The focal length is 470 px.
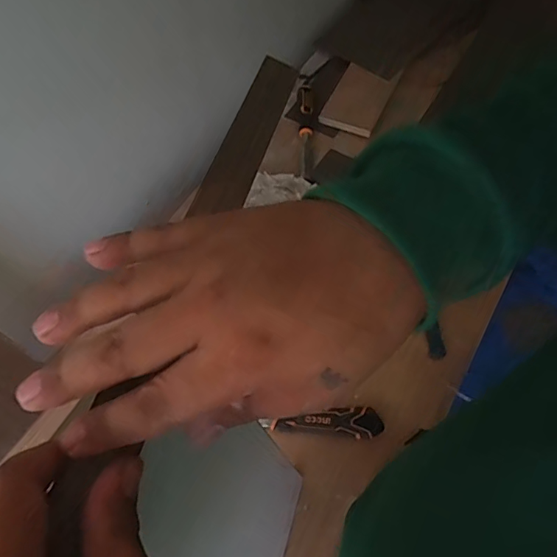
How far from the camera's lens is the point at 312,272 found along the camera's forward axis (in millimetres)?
178

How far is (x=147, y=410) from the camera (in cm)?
18.2

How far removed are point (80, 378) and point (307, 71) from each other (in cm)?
110.3

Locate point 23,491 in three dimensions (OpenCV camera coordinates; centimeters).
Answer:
(-9.0, 7.5, 16.7)

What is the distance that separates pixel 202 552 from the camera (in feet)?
2.087

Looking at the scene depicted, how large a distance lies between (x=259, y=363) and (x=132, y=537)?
0.089 meters

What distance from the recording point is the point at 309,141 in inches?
39.41

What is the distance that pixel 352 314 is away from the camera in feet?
0.574

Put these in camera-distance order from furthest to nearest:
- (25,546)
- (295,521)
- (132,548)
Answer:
(295,521)
(132,548)
(25,546)

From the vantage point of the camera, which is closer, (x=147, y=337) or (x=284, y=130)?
(x=147, y=337)

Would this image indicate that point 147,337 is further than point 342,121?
No

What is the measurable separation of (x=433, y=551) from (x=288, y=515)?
0.422 metres

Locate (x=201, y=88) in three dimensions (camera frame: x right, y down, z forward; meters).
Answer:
(-0.159, -0.393, 0.977)

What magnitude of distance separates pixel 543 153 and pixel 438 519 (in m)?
0.233

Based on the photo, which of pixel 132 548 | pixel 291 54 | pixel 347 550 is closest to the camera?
pixel 132 548

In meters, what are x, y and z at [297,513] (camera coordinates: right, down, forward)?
(0.027, 0.336, 0.676)

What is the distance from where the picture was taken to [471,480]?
0.958 ft

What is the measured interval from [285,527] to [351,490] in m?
0.108

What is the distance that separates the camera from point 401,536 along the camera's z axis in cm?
33.7

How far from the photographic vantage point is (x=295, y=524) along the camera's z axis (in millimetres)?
671

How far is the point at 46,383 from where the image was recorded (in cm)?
19.4

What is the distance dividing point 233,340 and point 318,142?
35.82 inches

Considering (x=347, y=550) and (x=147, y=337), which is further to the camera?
(x=347, y=550)
